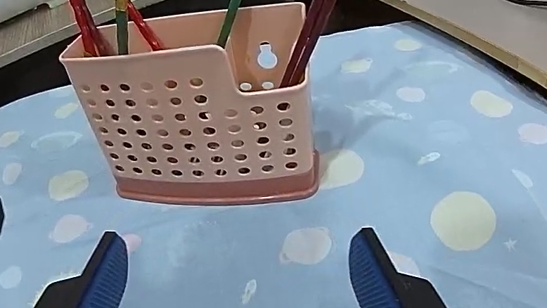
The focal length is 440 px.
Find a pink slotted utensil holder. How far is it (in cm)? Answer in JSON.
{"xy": [194, 120], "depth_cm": 32.1}
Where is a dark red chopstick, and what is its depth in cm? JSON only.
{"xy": [307, 38], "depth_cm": 30.8}
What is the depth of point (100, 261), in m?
0.09
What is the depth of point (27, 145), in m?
0.50
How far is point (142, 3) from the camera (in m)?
0.66
